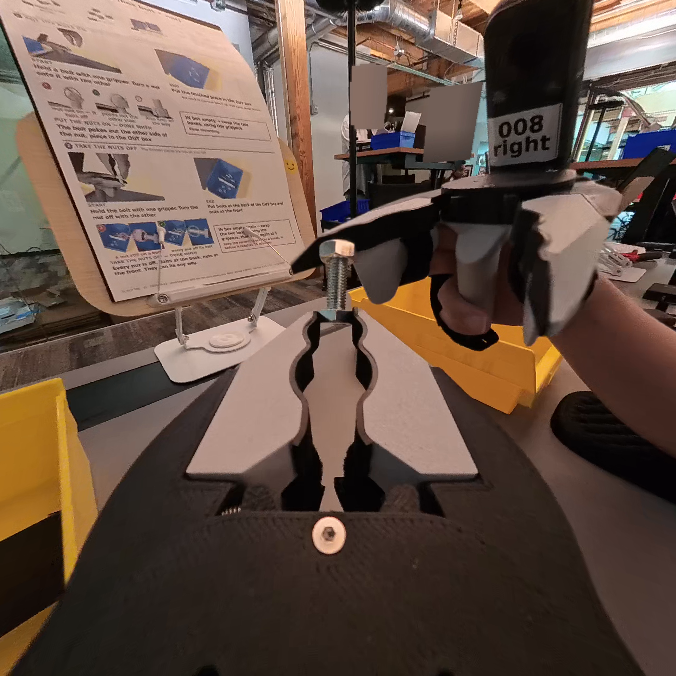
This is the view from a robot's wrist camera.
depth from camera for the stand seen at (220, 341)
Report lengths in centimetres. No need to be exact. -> 52 cm
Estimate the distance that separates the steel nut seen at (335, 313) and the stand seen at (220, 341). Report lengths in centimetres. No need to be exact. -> 45 cm
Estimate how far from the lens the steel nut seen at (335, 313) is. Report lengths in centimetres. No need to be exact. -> 13 cm
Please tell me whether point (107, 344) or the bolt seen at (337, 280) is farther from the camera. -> Point (107, 344)
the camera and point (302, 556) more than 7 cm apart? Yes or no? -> No
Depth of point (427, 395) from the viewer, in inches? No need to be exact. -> 3 in
